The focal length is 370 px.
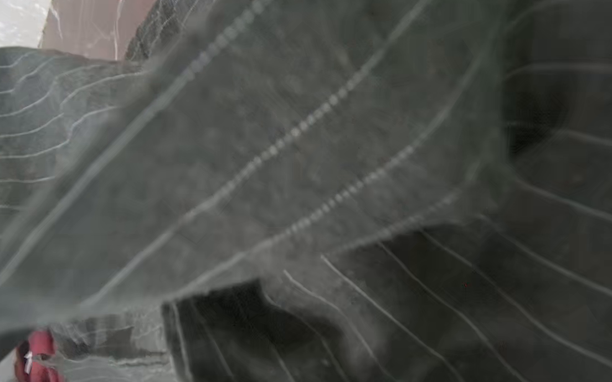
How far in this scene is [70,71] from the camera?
0.664 feet

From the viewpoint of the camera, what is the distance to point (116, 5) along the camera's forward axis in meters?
0.326

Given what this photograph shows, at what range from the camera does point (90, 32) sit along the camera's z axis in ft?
1.229

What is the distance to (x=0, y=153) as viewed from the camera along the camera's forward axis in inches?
8.23
